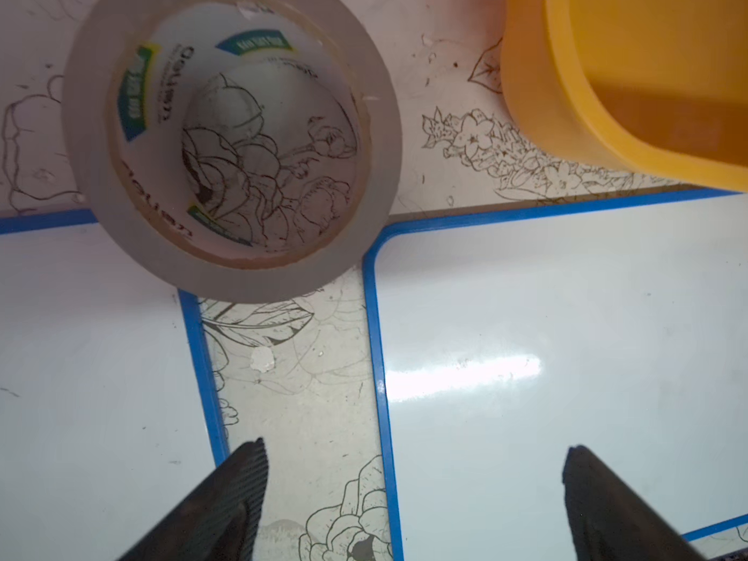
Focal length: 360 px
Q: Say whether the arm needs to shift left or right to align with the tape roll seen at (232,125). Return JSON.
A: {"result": "left"}
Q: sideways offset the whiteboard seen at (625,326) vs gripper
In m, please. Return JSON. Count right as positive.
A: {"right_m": 0.122}
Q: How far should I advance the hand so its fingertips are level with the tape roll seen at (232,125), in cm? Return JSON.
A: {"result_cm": 10.4}
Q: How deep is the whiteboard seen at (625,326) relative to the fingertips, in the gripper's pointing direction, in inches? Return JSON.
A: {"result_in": 4.3}
